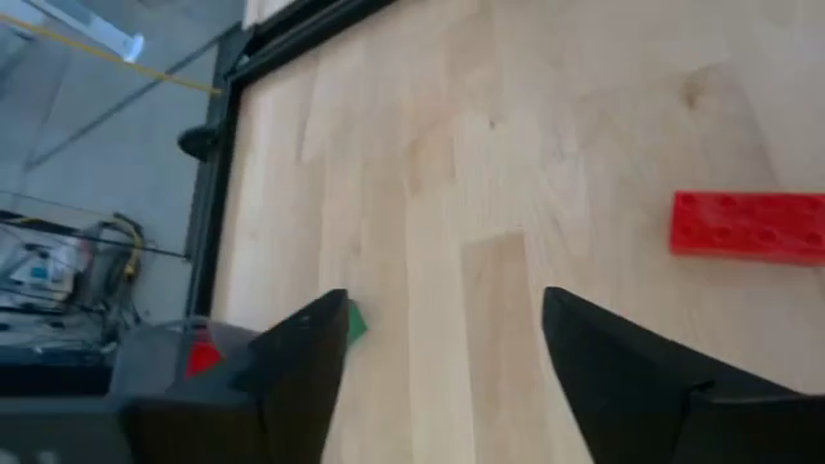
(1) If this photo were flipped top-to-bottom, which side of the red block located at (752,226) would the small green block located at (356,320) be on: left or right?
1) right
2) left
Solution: 2
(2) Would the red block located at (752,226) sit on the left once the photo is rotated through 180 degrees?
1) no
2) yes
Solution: 2
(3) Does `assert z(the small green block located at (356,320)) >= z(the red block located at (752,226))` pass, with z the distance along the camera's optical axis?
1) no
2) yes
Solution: 1
